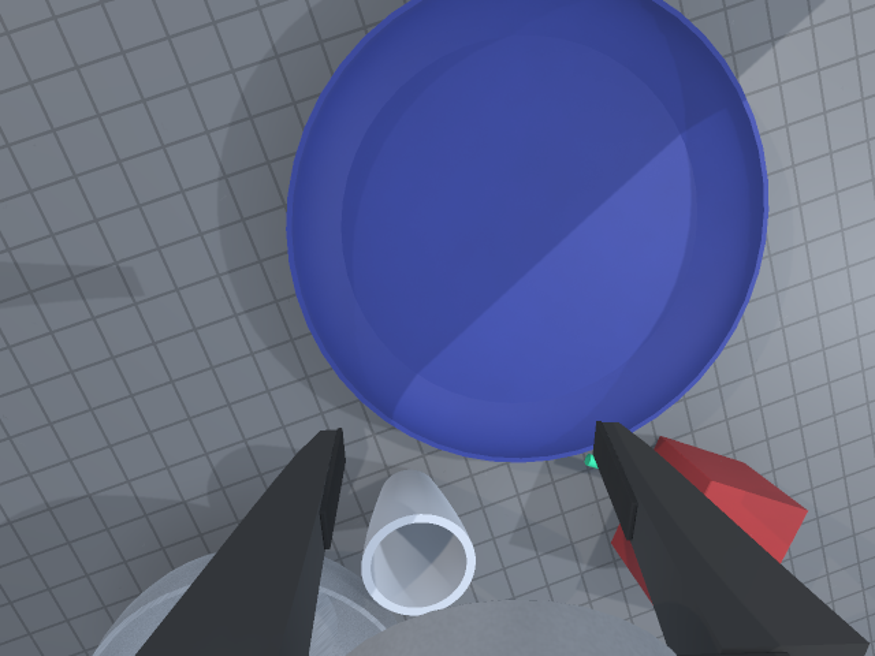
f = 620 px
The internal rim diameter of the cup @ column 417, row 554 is 4.1 cm.
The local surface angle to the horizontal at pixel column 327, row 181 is 36 degrees.
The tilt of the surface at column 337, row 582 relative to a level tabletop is 87 degrees.
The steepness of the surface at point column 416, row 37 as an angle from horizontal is 41 degrees.
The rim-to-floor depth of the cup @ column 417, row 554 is 5.6 cm.
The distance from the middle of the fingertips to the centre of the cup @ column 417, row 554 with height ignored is 8.7 cm.
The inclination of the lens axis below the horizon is 75 degrees.
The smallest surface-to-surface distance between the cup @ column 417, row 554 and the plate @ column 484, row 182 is 1.9 cm.
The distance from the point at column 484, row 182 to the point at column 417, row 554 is 17.8 cm.
